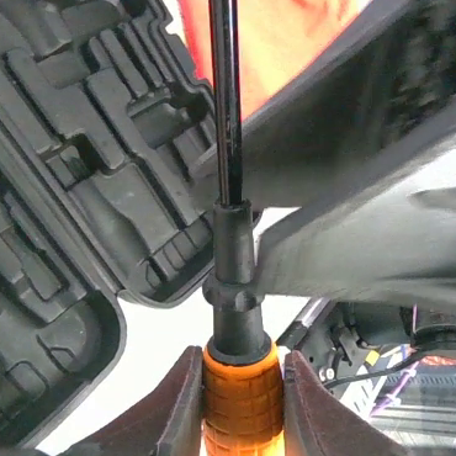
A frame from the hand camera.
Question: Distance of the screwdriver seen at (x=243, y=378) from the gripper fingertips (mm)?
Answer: Something like 24 millimetres.

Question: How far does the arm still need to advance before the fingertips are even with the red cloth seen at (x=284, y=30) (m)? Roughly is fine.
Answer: Something like 0.38 metres.

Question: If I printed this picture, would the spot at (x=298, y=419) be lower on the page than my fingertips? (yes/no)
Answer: Yes.

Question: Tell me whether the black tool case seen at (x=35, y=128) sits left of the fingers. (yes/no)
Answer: Yes.

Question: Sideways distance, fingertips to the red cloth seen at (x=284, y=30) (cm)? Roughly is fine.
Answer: I'd say 3 centimetres to the right.

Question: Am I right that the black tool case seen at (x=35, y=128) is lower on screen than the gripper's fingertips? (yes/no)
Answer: No.

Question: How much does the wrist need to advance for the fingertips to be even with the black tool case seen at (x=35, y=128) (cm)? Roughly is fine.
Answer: Something like 15 centimetres.

